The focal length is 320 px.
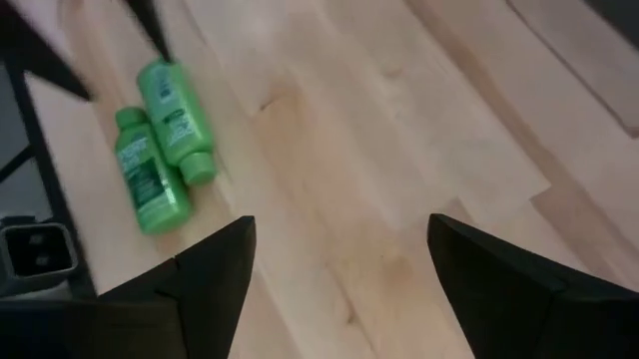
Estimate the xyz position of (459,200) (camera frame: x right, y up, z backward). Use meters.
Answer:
(0.082, -0.013, -0.188)

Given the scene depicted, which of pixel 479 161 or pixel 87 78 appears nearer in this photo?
pixel 479 161

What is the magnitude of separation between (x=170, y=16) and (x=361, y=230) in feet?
0.785

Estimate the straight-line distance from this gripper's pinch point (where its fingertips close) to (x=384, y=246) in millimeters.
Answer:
97

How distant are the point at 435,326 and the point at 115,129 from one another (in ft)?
0.945

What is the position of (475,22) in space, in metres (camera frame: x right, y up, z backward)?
(0.096, 0.095, -0.197)

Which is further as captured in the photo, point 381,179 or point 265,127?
point 265,127

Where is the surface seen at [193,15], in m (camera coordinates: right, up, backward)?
(-0.102, 0.134, -0.266)

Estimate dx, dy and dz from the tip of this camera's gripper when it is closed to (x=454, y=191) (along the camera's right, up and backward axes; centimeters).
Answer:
(6.9, 1.1, -8.0)

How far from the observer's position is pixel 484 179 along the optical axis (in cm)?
18.5

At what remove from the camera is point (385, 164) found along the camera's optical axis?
0.204 meters

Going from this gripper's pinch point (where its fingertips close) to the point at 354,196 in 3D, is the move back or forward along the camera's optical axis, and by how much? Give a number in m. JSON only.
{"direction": "forward", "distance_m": 0.098}

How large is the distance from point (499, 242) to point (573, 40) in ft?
0.542

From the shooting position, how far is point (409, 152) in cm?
20.0

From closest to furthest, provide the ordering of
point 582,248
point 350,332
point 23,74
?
point 582,248
point 350,332
point 23,74

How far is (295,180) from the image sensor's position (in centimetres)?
22.1

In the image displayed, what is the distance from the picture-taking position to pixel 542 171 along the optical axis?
0.580 ft

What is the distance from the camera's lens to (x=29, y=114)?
1.036 ft

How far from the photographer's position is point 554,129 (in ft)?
0.582

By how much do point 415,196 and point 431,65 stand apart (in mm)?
83

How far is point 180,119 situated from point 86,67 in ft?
0.501

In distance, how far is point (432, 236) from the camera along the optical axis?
104 millimetres

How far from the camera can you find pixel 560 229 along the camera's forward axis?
171 mm

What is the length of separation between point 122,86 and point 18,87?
139 millimetres

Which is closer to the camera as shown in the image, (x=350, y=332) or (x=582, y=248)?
(x=582, y=248)

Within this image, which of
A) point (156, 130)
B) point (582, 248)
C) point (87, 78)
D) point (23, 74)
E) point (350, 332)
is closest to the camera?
point (582, 248)

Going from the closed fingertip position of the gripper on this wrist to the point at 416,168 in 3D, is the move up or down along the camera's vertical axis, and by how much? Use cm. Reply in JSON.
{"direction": "up", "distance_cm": 2.5}
